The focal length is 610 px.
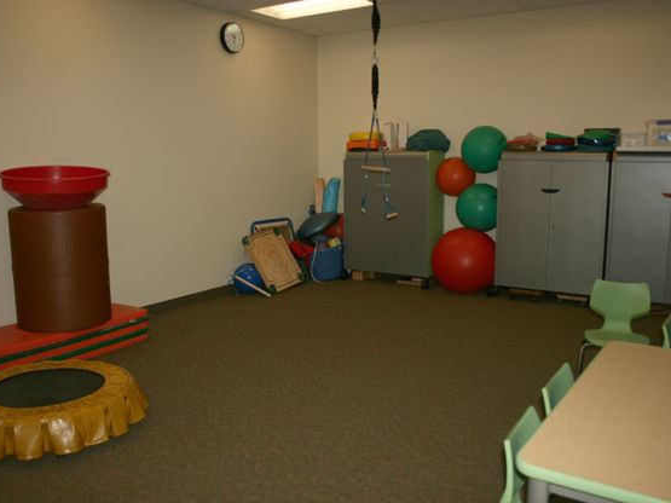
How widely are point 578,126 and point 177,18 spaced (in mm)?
4291

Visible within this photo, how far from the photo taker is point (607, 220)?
593 cm

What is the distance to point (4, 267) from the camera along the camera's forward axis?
4.68 meters

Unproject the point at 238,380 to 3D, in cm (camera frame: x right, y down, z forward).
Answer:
(-68, 91, 426)

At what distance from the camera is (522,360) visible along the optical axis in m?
4.62

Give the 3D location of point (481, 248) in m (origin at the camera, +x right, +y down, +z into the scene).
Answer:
(1.56, -0.03, 6.48)

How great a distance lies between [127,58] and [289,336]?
2934mm

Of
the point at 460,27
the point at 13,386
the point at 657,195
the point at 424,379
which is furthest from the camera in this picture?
the point at 460,27

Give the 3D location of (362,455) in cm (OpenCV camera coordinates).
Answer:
(14, 109, 324)

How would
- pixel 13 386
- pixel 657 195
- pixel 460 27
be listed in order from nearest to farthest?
pixel 13 386 < pixel 657 195 < pixel 460 27

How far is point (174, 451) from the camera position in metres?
3.26

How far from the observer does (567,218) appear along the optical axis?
6071 mm

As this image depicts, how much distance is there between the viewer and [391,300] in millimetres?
6423

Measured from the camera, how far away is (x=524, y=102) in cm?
672

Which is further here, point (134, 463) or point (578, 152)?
point (578, 152)

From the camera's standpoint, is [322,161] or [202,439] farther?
[322,161]

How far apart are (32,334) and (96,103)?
6.87 ft

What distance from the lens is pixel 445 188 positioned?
271 inches

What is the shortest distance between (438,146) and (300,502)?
16.2ft

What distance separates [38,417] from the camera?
121 inches

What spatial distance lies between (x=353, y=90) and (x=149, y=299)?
3.77m

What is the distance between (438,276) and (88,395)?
13.9 ft
